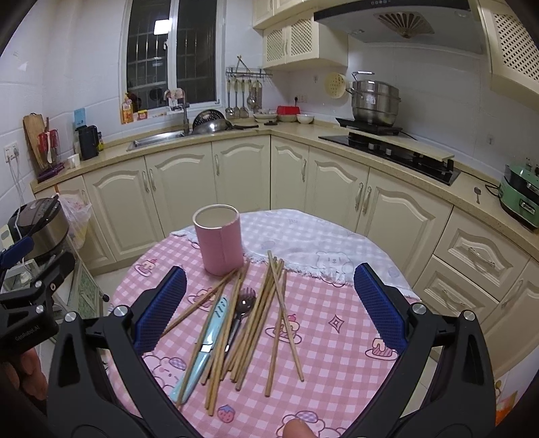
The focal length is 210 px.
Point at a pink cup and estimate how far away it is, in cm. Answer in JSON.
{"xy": [227, 238], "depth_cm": 33.3}
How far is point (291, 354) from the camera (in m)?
0.234
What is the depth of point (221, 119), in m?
1.364
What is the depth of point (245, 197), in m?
1.535
